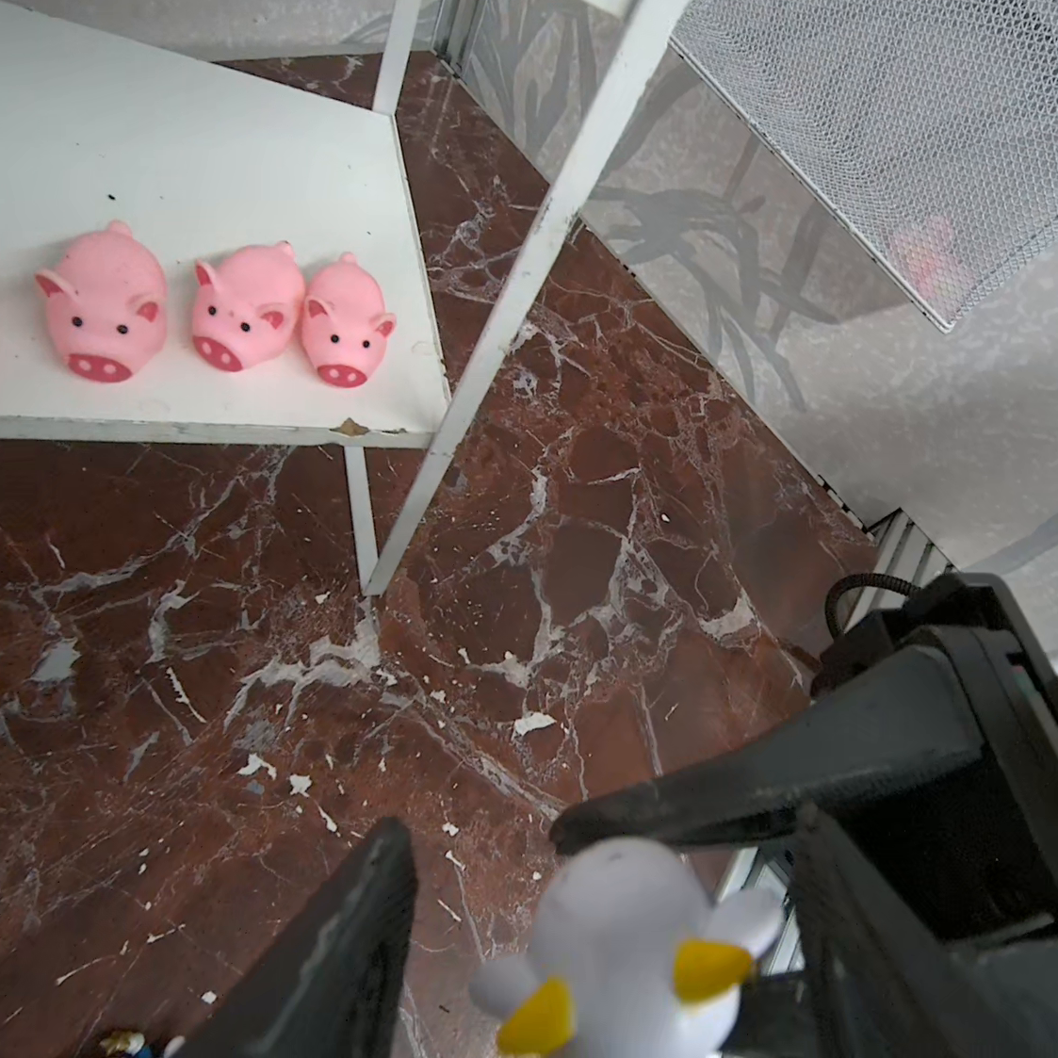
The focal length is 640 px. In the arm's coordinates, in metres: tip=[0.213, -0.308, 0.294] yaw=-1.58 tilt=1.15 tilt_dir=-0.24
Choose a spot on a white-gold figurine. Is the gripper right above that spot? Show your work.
White-gold figurine: at (635, 946)
Going straight down, the gripper lands at: (599, 856)
Gap right in the image ≈ 0.000 m
Gap up in the image ≈ -0.011 m
Image right, in the arm's axes = (cos(yaw), sin(yaw)) = (cos(-1.58), sin(-1.58)) = (-0.009, -1.000)
Image up, in the arm's axes = (-sin(yaw), cos(yaw)) = (1.000, -0.009)
Move = gap right * image right + gap up * image up = 0.000 * (-0.009, -1.000) + (-0.011) * (1.000, -0.009) = (-0.011, 0.000) m
Goal = tip + move = (0.213, -0.308) + (-0.011, 0.000) = (0.202, -0.308) m
Length of the move = sqrt((-0.011)^2 + 0.000^2) = 0.011 m
Lined up (within 0.02 m)? 0.011 < 0.02, so yes
